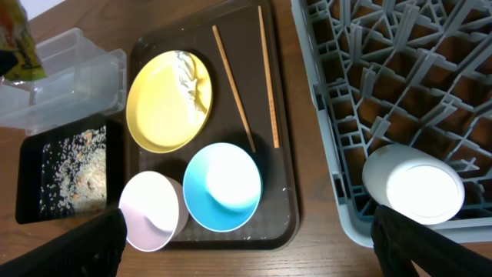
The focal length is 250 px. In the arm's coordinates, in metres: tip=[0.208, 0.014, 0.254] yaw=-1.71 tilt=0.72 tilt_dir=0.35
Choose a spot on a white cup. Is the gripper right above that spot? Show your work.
White cup: at (412, 183)
Going straight down, the gripper lands at: (320, 198)
Error right in the image ≈ 0.086 m
Error up in the image ≈ 0.018 m
Image right, in the arm's axes = (cos(yaw), sin(yaw)) = (cos(-1.71), sin(-1.71)) = (-0.139, -0.990)
Image up, in the arm's axes = (-sin(yaw), cos(yaw)) = (0.990, -0.139)
Move = error right · image right + error up · image up = 0.086 · (-0.139, -0.990) + 0.018 · (0.990, -0.139) = (0.006, -0.088) m
Goal = tip + move = (0.208, 0.014) + (0.006, -0.088) = (0.214, -0.074) m
Length of the move = √(0.006² + (-0.088)²) = 0.088 m
Lined up (within 0.02 m)? 0.088 ≥ 0.02, so no
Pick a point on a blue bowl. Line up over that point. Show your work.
Blue bowl: at (223, 185)
Going straight down, the gripper lands at: (320, 198)
Error right in the image ≈ -0.142 m
Error up in the image ≈ 0.016 m
Image right, in the arm's axes = (cos(yaw), sin(yaw)) = (cos(-1.71), sin(-1.71)) = (-0.139, -0.990)
Image up, in the arm's axes = (-sin(yaw), cos(yaw)) = (0.990, -0.139)
Move = error right · image right + error up · image up = -0.142 · (-0.139, -0.990) + 0.016 · (0.990, -0.139) = (0.036, 0.138) m
Goal = tip + move = (0.208, 0.014) + (0.036, 0.138) = (0.244, 0.152) m
Length of the move = √(0.036² + 0.138²) = 0.143 m
Lined up before the move (within 0.02 m)? 0.143 ≥ 0.02, so no
